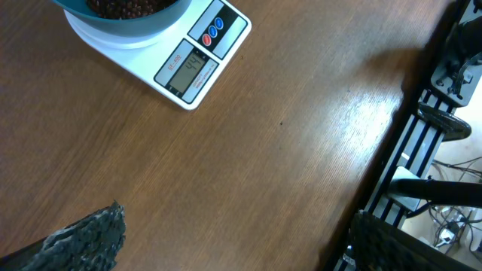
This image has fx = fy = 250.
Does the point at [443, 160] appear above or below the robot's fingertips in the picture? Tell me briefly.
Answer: The point at [443, 160] appears above the robot's fingertips in the picture.
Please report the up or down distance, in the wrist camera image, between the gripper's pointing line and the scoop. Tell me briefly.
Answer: Moving 6.3 centimetres up aligns it.
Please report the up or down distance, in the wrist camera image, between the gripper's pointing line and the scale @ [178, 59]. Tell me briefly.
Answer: Moving 2.3 centimetres up aligns it.
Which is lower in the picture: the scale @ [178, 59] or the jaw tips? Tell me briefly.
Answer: The jaw tips are lower in the picture.
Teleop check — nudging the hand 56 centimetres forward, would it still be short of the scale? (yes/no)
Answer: no
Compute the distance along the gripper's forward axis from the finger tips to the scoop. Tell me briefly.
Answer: Still 19.9 centimetres.
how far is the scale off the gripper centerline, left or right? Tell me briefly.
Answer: Looks like 8.0 centimetres to the left.
